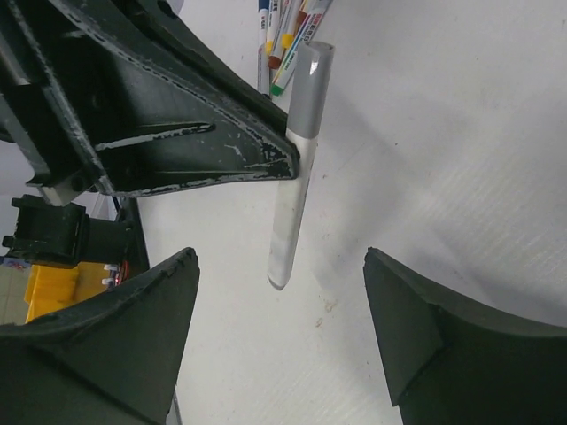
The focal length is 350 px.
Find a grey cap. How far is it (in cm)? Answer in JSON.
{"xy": [315, 55], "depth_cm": 10.7}
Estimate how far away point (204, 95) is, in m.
0.117
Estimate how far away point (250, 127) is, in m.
0.120
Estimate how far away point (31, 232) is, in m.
0.398
